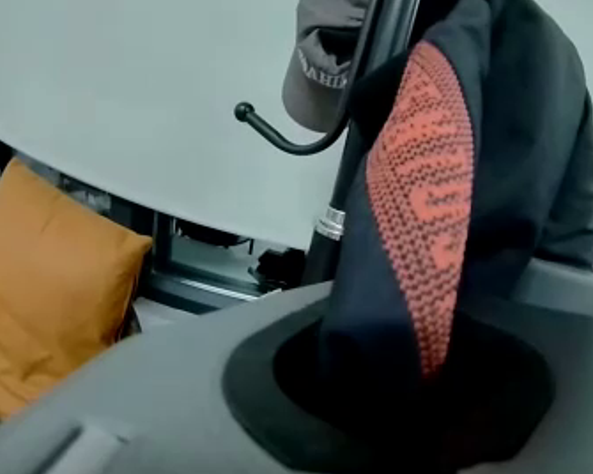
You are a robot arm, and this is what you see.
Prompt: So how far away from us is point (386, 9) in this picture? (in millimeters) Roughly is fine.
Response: Maybe 157 millimetres.

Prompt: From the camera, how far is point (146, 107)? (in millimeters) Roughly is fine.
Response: 583 millimetres.

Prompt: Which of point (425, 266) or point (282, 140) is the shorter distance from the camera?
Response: Point (425, 266) is closest.

